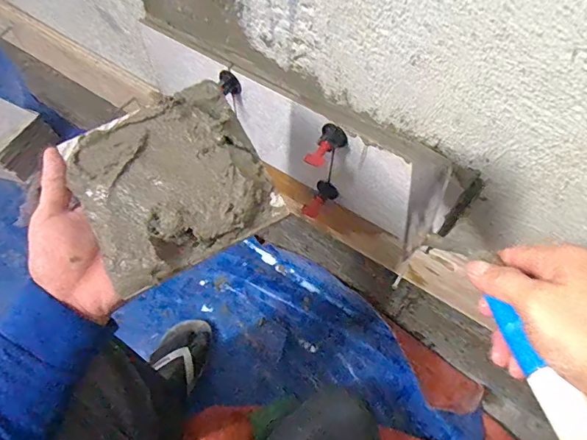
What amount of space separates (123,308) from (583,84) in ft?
2.904

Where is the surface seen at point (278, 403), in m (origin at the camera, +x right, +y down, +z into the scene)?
(-0.029, 0.357, 0.833)

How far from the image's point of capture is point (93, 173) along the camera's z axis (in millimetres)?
348

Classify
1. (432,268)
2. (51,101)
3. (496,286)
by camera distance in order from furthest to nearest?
1. (51,101)
2. (432,268)
3. (496,286)

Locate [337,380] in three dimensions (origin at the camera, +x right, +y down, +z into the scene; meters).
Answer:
(0.086, 0.314, 0.841)

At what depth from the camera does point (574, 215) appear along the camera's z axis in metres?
0.396

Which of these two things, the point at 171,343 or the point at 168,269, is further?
the point at 171,343

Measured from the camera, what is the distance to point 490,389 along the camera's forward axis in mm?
819

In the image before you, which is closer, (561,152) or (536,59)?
(536,59)

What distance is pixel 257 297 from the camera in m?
0.910

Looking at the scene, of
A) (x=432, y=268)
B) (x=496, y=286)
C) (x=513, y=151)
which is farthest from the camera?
(x=432, y=268)

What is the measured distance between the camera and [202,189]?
34.3 centimetres

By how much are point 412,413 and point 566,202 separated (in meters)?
0.541

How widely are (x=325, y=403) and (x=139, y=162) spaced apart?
649 millimetres

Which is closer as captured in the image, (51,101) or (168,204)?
(168,204)

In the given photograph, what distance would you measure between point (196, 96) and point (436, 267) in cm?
38.4

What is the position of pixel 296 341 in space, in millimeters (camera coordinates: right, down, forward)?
(7, 249, 882)

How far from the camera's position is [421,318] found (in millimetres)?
763

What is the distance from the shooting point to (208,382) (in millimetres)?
836

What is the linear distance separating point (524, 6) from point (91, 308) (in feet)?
1.269

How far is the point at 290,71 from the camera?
0.486m

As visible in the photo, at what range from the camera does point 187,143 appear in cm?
35.6

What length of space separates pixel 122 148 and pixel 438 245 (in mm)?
267
